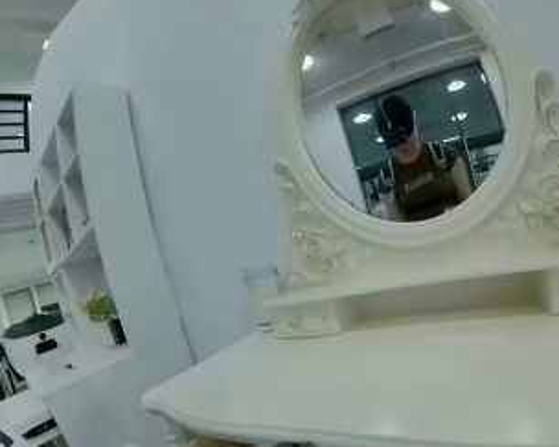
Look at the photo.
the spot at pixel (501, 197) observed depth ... 43.7 cm
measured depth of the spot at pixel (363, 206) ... 62.2 cm
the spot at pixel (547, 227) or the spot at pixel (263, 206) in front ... the spot at pixel (547, 227)
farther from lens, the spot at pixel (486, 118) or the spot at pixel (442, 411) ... the spot at pixel (486, 118)
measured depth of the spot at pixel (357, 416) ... 22.5 cm
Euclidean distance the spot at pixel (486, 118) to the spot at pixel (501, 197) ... 17.2 cm
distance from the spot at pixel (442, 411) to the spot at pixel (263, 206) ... 66.6 cm
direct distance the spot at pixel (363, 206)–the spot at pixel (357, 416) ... 47.2 cm
